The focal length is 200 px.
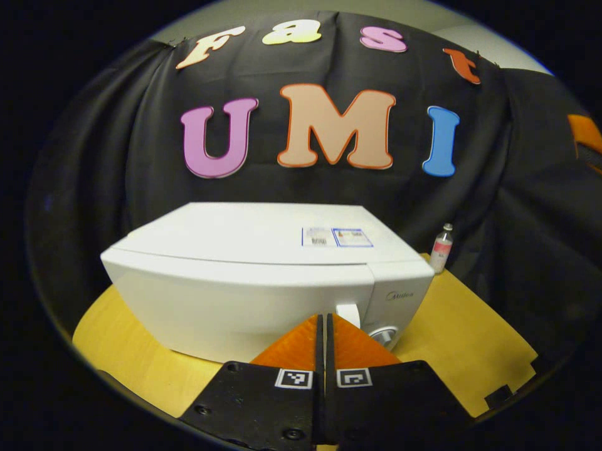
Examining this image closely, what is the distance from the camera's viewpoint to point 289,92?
0.47 m

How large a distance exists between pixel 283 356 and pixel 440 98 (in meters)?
0.83

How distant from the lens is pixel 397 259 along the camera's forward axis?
0.18 metres

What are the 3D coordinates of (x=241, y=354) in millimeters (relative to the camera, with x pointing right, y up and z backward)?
(-80, -181, -194)

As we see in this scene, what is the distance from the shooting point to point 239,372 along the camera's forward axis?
0.06 m

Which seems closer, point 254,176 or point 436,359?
point 436,359

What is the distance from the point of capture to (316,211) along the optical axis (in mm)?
340

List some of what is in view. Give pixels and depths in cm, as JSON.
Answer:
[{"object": "table", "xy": [475, 338], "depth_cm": 22.9}]

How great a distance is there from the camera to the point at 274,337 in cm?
17.3

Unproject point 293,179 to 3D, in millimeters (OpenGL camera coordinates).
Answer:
(-23, 152, -571)

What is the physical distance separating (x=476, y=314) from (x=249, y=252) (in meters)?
0.53

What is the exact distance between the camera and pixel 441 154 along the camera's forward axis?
19.72 inches

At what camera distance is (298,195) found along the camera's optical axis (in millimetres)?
587

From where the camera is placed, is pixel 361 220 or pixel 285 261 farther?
pixel 361 220

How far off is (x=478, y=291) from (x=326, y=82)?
3.785 ft

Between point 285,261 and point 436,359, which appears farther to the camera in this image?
point 436,359

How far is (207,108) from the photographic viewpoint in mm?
512

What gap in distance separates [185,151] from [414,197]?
78.9cm
